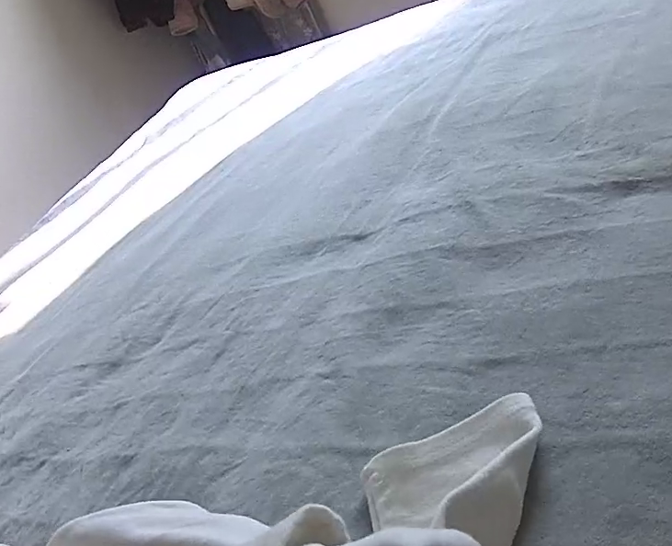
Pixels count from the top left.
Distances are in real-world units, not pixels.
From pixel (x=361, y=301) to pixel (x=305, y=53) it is 1252 mm.
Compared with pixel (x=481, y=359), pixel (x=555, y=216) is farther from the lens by 90 mm.
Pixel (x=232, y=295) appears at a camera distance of 567 mm.
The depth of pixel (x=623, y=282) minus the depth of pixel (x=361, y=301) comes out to -107 mm.
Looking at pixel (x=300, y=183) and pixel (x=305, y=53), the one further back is pixel (x=305, y=53).
